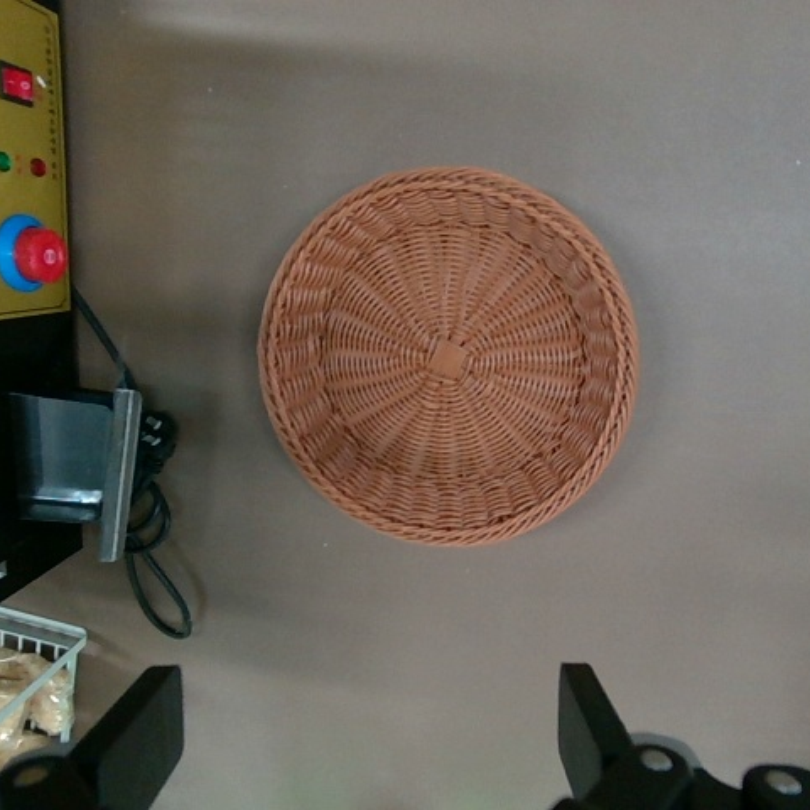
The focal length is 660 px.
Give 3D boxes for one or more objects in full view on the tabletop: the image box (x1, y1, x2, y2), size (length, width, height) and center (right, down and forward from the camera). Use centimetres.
- round wicker basket: [258, 167, 638, 545], [28.2, 28.1, 5.6], [3.5, -3.5, 52.5] cm

